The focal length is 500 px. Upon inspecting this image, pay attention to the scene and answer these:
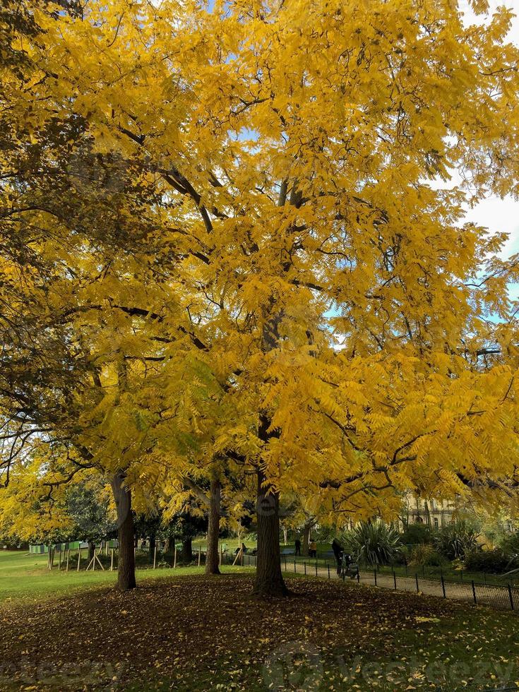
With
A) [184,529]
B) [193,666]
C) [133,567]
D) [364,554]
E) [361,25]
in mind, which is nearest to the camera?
[361,25]

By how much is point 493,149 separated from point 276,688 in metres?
8.88

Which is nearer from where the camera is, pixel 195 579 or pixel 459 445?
pixel 459 445

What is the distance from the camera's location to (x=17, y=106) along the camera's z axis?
605 cm

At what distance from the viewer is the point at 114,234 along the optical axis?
21.4ft

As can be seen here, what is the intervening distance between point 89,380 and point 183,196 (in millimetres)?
4343

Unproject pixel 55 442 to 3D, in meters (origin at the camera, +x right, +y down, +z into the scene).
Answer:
(-5.13, 2.42, 12.49)

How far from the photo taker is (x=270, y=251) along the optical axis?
23.7ft

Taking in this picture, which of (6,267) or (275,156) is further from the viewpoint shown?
(6,267)

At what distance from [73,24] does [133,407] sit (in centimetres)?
546

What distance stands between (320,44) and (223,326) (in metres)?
4.17

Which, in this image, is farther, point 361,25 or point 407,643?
point 407,643

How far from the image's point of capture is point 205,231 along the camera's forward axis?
10.1 meters

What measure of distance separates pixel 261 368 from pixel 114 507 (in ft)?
77.3

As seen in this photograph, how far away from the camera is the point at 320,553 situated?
3316 centimetres

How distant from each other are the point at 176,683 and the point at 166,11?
1085cm

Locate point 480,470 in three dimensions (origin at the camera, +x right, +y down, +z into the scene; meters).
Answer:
(2.35, 1.33, 5.29)

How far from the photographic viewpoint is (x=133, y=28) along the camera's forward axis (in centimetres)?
896

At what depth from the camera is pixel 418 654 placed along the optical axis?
7.59 metres

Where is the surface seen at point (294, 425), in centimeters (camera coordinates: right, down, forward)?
(31, 72, 448)

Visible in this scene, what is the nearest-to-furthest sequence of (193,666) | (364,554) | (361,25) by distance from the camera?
(361,25)
(193,666)
(364,554)

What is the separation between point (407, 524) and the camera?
2761cm

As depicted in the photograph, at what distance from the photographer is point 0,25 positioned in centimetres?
579
